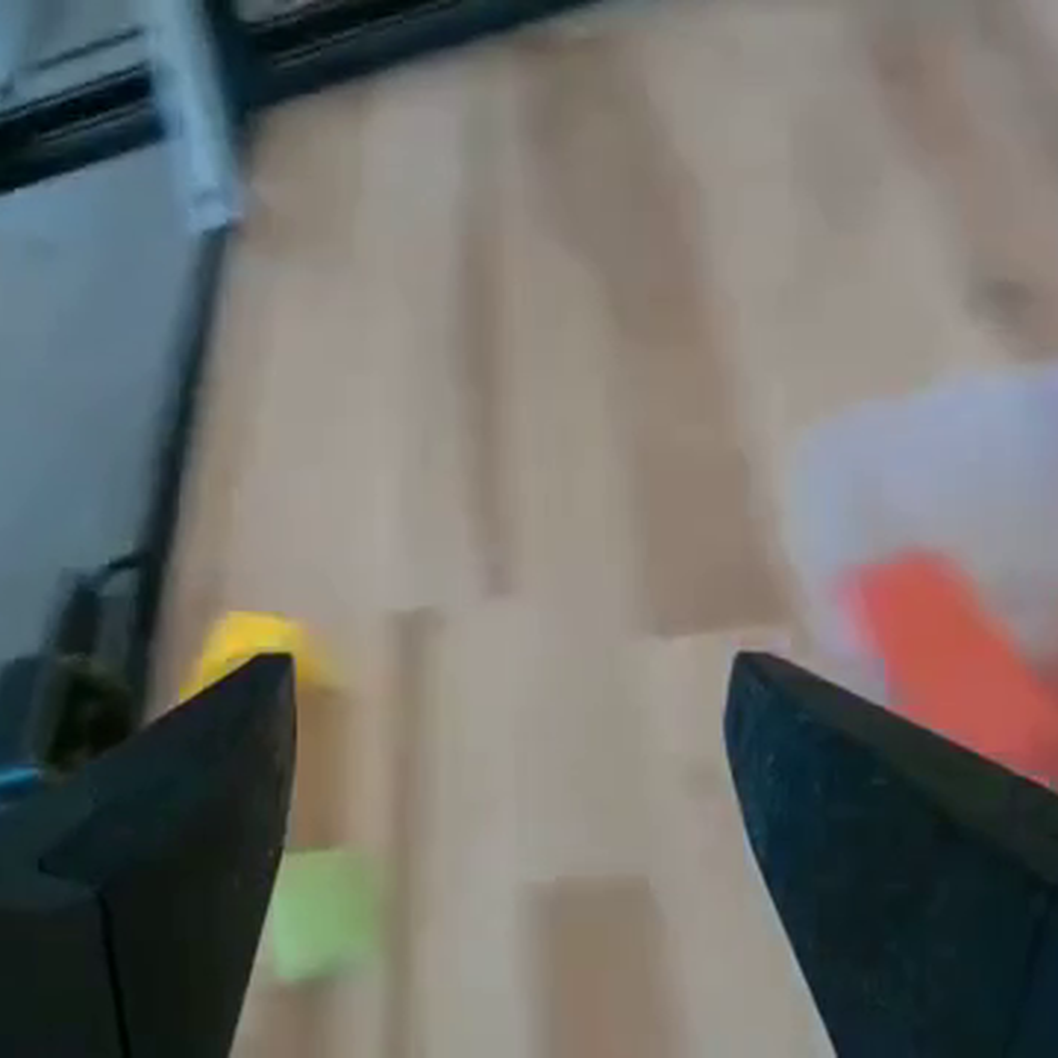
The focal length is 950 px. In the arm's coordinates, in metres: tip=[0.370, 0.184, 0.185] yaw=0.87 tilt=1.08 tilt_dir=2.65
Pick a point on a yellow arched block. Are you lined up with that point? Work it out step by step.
Yellow arched block: pixel (233, 630)
Where the gripper would land if lowered vertically: (724, 1032)
Gap right in the image ~ -0.139 m
Gap up in the image ~ 0.130 m
Image right, in the arm's axes = (cos(yaw), sin(yaw)) = (cos(0.87), sin(0.87)) = (0.645, 0.764)
Image up, in the arm's axes = (-sin(yaw), cos(yaw)) = (-0.764, 0.645)
Move = gap right * image right + gap up * image up = -0.139 * (0.645, 0.764) + 0.130 * (-0.764, 0.645) = (-0.189, -0.022) m
New position = tip + move = (0.370, 0.184) + (-0.189, -0.022) = (0.181, 0.162) m
Distance to move = sqrt((-0.189)**2 + (-0.022)**2) = 0.190 m
Lined up (within 0.02 m)? 0.190 >= 0.02, so no
